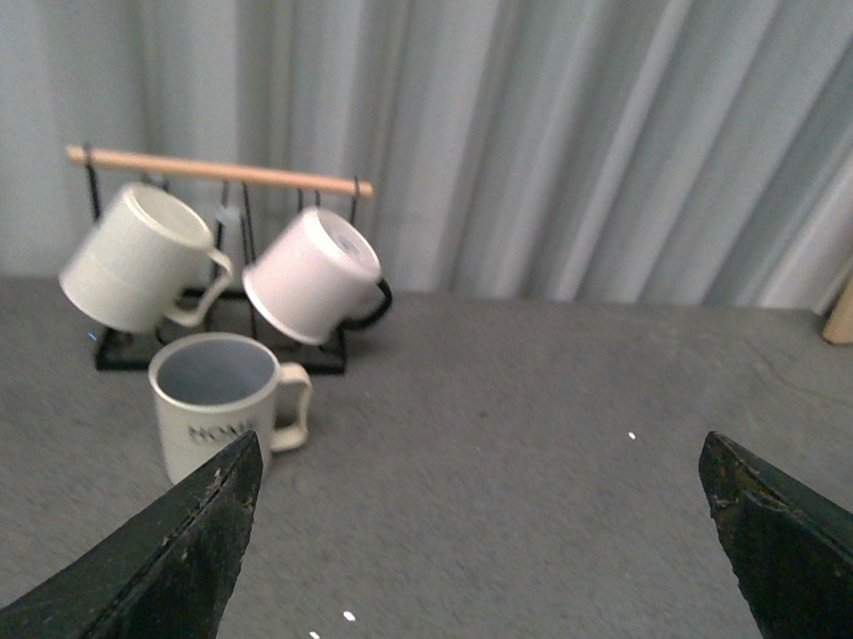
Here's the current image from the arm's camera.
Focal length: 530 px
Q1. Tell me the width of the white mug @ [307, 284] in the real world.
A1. It's about 120 mm across.

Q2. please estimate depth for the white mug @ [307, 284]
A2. About 439 mm.

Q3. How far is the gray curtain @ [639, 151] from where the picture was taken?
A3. That's 692 mm.

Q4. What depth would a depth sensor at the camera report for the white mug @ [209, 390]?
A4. I'd say 418 mm.

